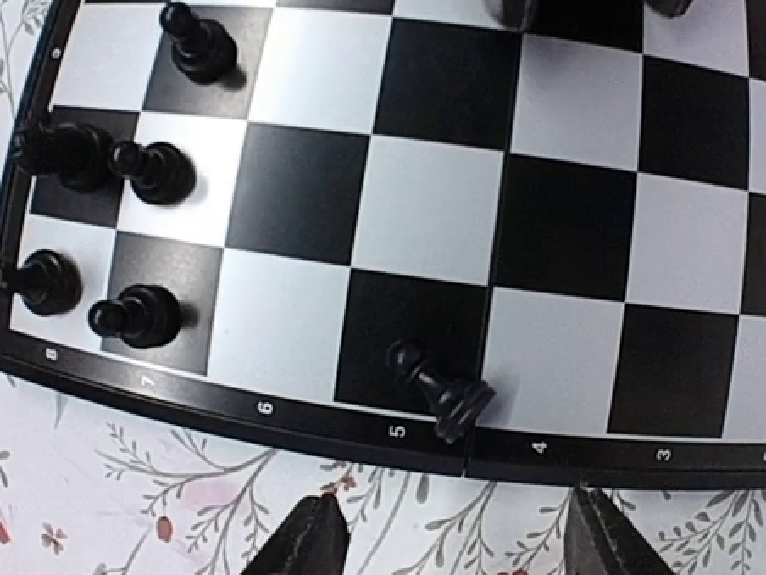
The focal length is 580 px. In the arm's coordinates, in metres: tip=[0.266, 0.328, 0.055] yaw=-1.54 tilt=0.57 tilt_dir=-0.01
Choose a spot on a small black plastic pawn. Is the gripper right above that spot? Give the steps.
Small black plastic pawn: pixel (458, 401)
Where the gripper would land: (446, 468)
Error right in the picture ≈ 0.003 m
Error up in the picture ≈ 0.018 m
Picture right, in the arm's axes = (cos(yaw), sin(yaw)) = (cos(-1.54), sin(-1.54)) = (0.031, -1.000)
Picture up, in the arm's axes = (-sin(yaw), cos(yaw)) = (1.000, 0.031)
Move = error right · picture right + error up · picture up = 0.003 · (0.031, -1.000) + 0.018 · (1.000, 0.031) = (0.018, -0.002) m
Goal = tip + move = (0.266, 0.328) + (0.018, -0.002) = (0.284, 0.326) m
Length of the move = √(0.018² + (-0.002)²) = 0.018 m
Lined up (within 0.02 m)? 0.018 < 0.02, so yes
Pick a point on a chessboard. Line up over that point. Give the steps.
Chessboard: pixel (631, 217)
Where the gripper would land: (446, 468)
Error right in the picture ≈ 0.046 m
Error up in the picture ≈ 0.058 m
Picture right, in the arm's axes = (cos(yaw), sin(yaw)) = (cos(-1.54), sin(-1.54)) = (0.031, -1.000)
Picture up, in the arm's axes = (-sin(yaw), cos(yaw)) = (1.000, 0.031)
Move = error right · picture right + error up · picture up = 0.046 · (0.031, -1.000) + 0.058 · (1.000, 0.031) = (0.059, -0.044) m
Goal = tip + move = (0.266, 0.328) + (0.059, -0.044) = (0.325, 0.284) m
Length of the move = √(0.059² + (-0.044)²) = 0.074 m
Already lined up (within 0.02 m)? 0.074 ≥ 0.02, so no
